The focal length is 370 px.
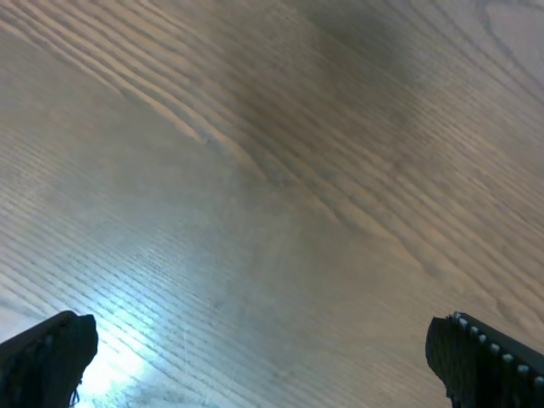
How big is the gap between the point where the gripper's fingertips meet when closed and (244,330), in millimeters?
222

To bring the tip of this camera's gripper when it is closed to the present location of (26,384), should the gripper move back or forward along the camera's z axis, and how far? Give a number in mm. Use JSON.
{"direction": "back", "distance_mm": 24}

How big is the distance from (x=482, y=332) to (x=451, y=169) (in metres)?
0.287

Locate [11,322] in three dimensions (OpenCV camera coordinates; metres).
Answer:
(-0.202, 0.092, 0.279)

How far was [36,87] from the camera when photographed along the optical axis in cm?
28.8

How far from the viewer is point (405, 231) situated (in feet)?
1.075

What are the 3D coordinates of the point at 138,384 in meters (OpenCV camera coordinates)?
(-0.107, 0.145, 0.291)

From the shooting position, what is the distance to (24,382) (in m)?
0.070

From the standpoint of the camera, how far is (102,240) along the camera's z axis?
29.1 cm

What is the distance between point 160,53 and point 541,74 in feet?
1.158

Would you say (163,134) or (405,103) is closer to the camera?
(163,134)

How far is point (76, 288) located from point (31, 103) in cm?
15.1

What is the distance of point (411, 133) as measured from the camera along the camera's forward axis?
0.332 meters

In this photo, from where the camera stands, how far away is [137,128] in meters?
0.298

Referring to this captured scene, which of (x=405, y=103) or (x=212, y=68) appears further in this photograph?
(x=405, y=103)

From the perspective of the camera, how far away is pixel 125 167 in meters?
0.295

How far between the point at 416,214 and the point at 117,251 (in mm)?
257

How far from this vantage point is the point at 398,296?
32.5 cm

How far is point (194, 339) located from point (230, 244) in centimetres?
8.3

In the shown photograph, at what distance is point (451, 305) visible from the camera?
332 millimetres

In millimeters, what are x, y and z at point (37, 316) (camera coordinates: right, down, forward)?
(-183, 88, 282)

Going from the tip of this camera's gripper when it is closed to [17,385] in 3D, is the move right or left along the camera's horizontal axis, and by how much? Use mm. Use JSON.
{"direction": "left", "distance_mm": 45}

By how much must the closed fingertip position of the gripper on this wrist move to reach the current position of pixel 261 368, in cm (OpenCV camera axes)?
(-0.6, 10.3, 21.0)

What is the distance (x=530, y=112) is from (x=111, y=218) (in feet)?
1.281

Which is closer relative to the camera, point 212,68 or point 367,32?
point 212,68
